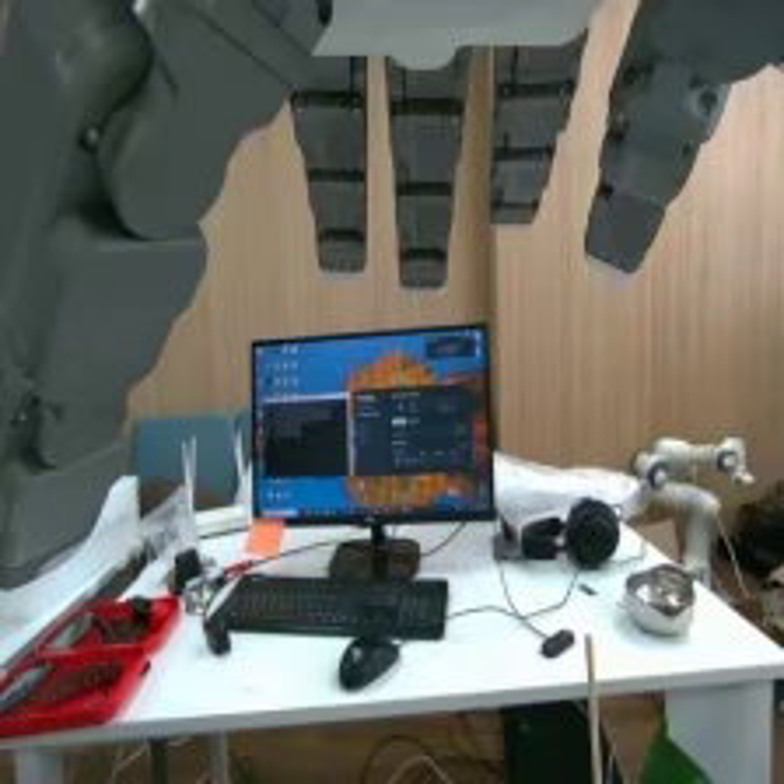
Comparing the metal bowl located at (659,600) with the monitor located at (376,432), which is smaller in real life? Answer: The metal bowl
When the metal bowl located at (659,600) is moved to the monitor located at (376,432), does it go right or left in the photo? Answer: Left
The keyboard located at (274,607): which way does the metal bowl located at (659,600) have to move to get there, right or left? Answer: Left
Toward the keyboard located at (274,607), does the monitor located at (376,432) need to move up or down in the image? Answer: Down
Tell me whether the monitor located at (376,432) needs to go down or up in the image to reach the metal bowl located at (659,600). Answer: Down
